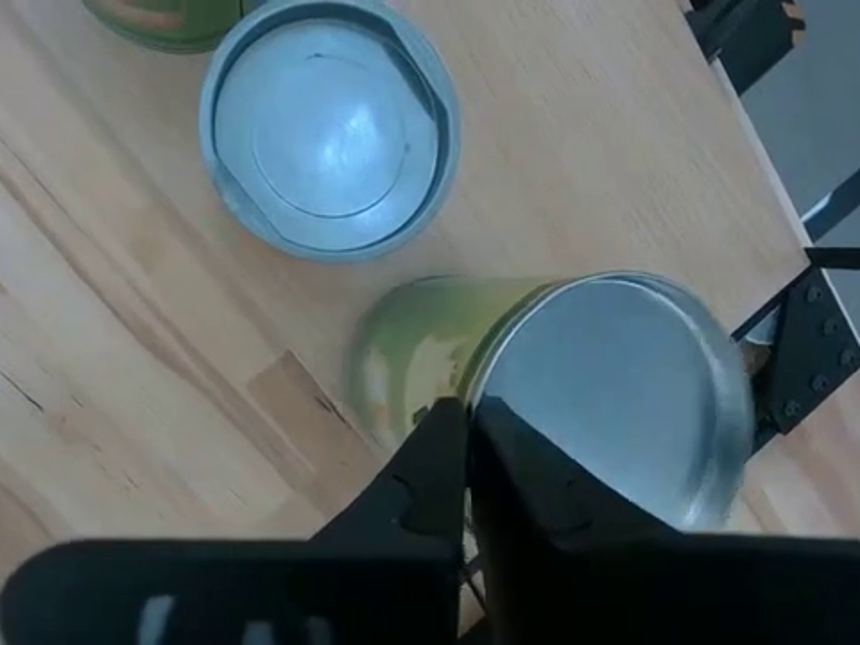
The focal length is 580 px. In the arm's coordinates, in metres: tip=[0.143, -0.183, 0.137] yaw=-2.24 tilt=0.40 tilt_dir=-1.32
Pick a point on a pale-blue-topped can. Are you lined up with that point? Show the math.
Pale-blue-topped can: at (326, 126)
Going straight down, the gripper lands at: (353, 356)
Error right in the image ≈ -0.021 m
Error up in the image ≈ 0.066 m
Image right, in the arm's axes = (cos(yaw), sin(yaw)) = (cos(-2.24), sin(-2.24)) = (-0.620, -0.784)
Image up, in the arm's axes = (-sin(yaw), cos(yaw)) = (0.784, -0.620)
Move = error right · image right + error up · image up = -0.021 · (-0.620, -0.784) + 0.066 · (0.784, -0.620) = (0.065, -0.024) m
Target = tip + move = (0.143, -0.183) + (0.065, -0.024) = (0.208, -0.207) m
Distance to move = √(0.065² + (-0.024)²) = 0.069 m
Lined up (within 0.02 m)? 0.069 ≥ 0.02, so no
